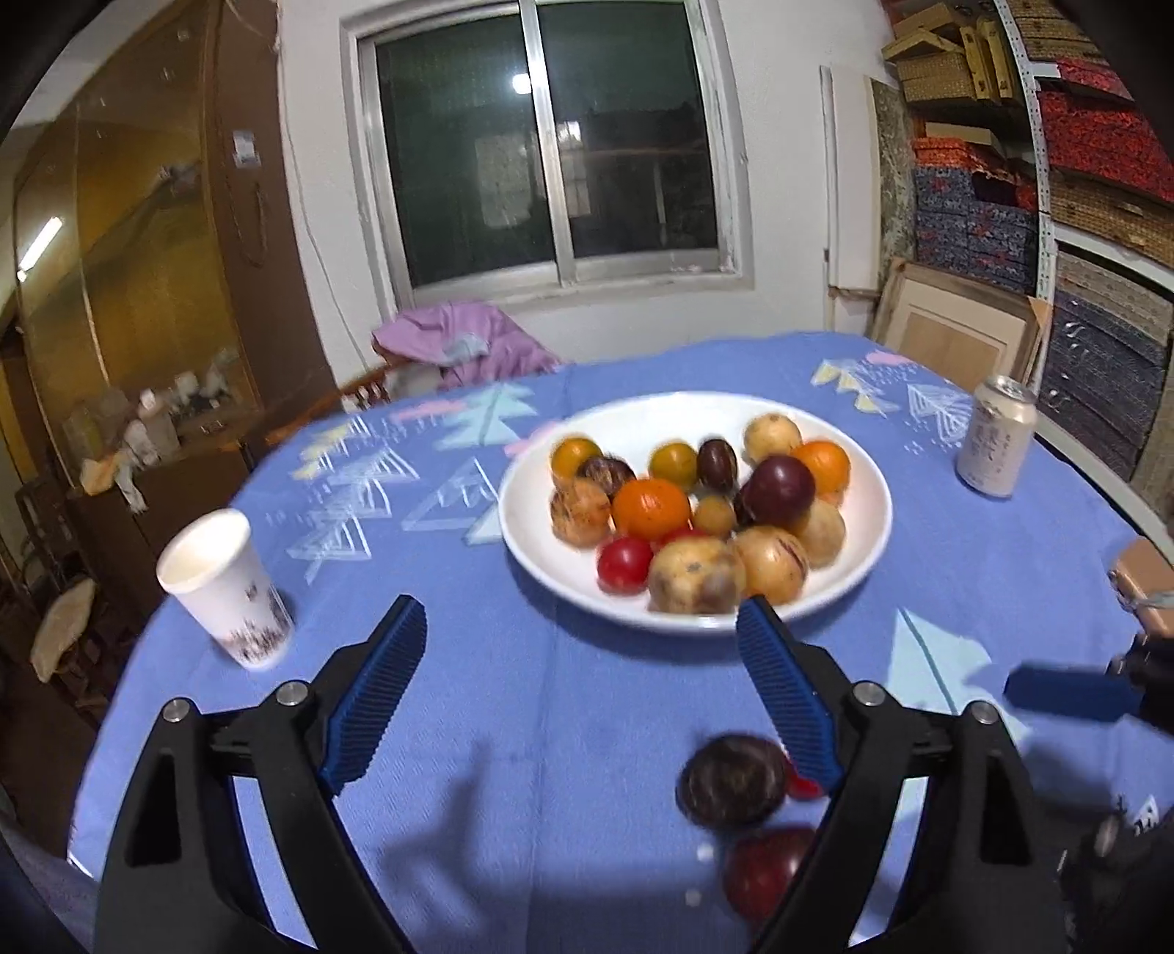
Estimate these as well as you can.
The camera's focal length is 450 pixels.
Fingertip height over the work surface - 9.4 cm
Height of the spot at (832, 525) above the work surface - 3.4 cm
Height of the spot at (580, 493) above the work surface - 4.3 cm
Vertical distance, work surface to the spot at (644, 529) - 3.2 cm
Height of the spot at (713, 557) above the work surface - 5.3 cm
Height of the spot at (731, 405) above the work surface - 2.7 cm
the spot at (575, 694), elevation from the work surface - 0.0 cm
